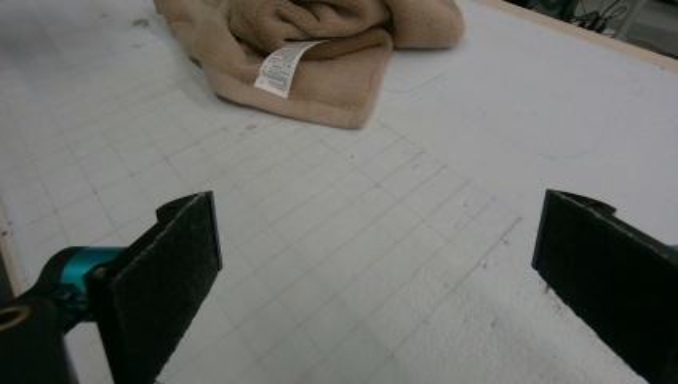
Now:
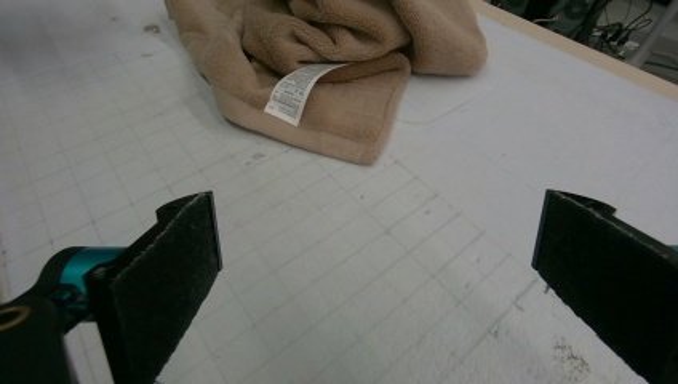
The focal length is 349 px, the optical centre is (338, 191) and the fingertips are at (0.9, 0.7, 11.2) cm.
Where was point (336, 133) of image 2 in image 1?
[324, 102]
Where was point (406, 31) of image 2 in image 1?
[386, 6]
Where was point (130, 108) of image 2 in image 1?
[124, 92]
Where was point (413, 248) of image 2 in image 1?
[403, 198]
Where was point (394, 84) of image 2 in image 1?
[377, 58]
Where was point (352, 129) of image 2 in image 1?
[339, 97]
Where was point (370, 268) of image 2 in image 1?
[363, 216]
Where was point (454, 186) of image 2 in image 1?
[440, 143]
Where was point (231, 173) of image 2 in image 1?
[225, 143]
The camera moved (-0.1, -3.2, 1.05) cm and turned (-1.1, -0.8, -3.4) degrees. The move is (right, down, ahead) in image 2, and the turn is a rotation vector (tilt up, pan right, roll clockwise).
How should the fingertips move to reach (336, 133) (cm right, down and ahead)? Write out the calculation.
In image 1: (324, 102)
Lens distortion: small
With the camera's turn undone = (324, 102) rotated by (1.1, 0.8, 3.4) degrees = (334, 94)
Shift in y = 94 − 133 = -39 px
Pixels from centre = 94 − 191 = -97 px
Depth = (focal length × move down − pixels from centre × move ahead) ÷ shift = (349 × (-3.2) − (-97) × 1.05) ÷ (-39) = (-1116.8 − (-101.85)) ÷ (-39) = -1014.95 ÷ (-39) = 26.0 cm
Right of the camera = (x − centre x) × depth ÷ focal length = (336 − 338) × 26.0 ÷ 349 = -0.1 cm
Down from the camera = (y − centre y) × depth ÷ focal length = (133 − 191) × 26.0 ÷ 349 = -4.3 cm
From the fingertips = (right, down, depth) − fingertips = (-0.1, -4.3, 26.0) − (0.9, 0.7, 11.2) = (-1.0, -5.0, 14.8) cm
Between the fingers? no
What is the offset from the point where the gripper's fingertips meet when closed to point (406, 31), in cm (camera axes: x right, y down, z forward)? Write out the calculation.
In image 1: (386, 6)
Lens distortion: small
With the camera's turn undone = (386, 6) rotated by (1.1, 0.8, 3.4) degrees = (403, 0)
Shift in y = 0 − 31 = -31 px
Pixels from centre = 0 − 191 = -191 px
Depth = (focal length × move down − pixels from centre × move ahead) ÷ shift = (349 × (-3.2) − (-191) × 1.05) ÷ (-31) = (-1116.8 − (-200.55)) ÷ (-31) = -916.25 ÷ (-31) = 29.6 cm
Right of the camera ≈ 5.9 cm
Down from the camera ≈ -13.7 cm
From the fingertips = (right, down, depth) − fingertips = (5.9, -13.7, 29.6) − (0.9, 0.7, 11.2) = (5.0, -14.4, 18.4) cm
Between the fingers? no
